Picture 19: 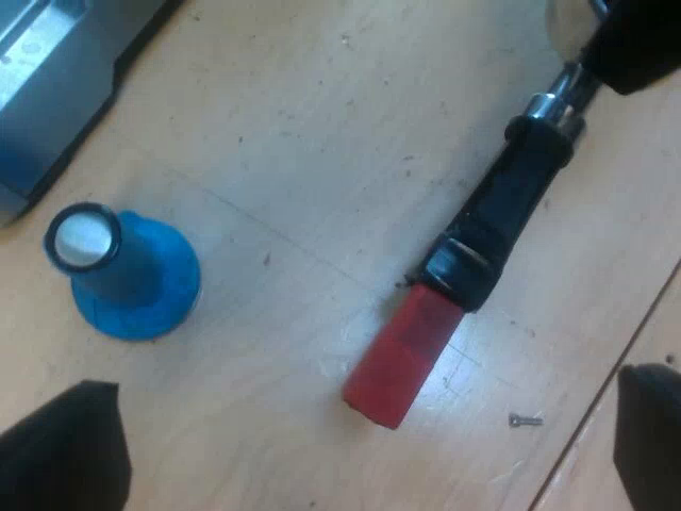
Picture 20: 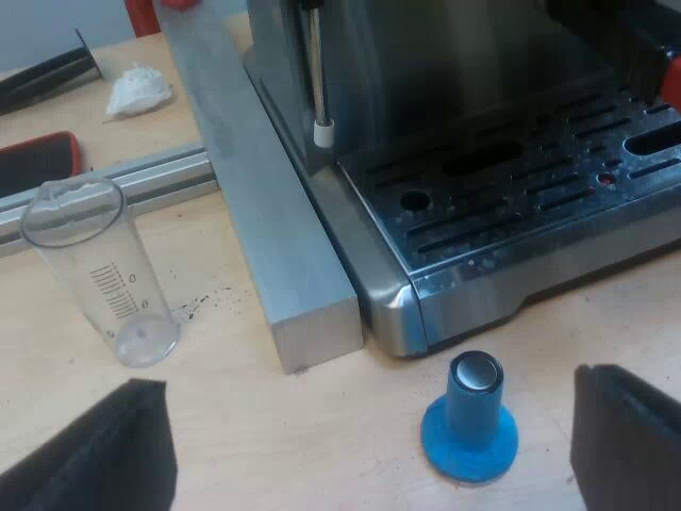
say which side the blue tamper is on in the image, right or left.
right
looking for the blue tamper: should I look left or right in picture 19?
left
